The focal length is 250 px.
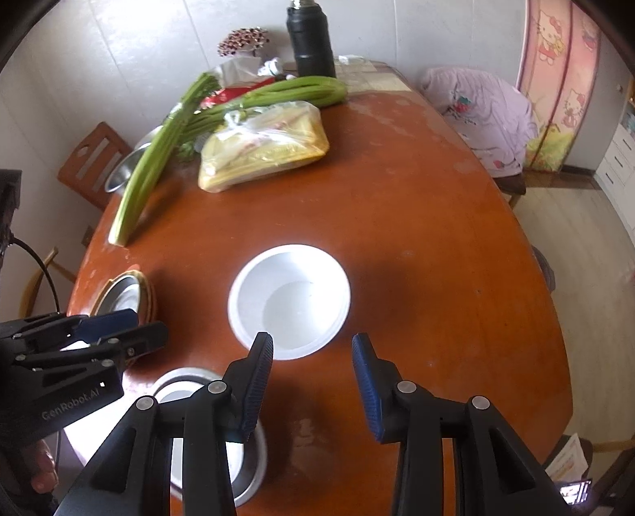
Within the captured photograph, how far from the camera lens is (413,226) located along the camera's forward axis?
11.68 inches

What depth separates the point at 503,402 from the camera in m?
0.170

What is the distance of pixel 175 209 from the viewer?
0.391 metres

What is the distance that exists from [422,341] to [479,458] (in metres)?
0.196

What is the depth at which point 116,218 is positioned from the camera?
0.343 meters

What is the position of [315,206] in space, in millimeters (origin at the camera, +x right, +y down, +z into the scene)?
(-3, -70, 337)

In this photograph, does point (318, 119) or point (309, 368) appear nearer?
point (309, 368)

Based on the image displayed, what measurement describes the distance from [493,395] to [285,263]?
0.839 feet

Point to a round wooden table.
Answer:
[421, 223]

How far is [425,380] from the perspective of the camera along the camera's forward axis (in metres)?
0.203

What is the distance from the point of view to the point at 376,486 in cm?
15.3

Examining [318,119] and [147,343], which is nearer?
[147,343]

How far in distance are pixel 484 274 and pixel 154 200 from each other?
57.5 centimetres

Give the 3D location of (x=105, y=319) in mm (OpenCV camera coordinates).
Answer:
(-154, 42, 129)

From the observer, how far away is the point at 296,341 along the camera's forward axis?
0.235 metres

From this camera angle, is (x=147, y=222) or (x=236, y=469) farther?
(x=147, y=222)

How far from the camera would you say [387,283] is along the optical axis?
0.861ft

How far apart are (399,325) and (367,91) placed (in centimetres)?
58.3

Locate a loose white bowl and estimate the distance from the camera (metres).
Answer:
(289, 301), 0.260 metres
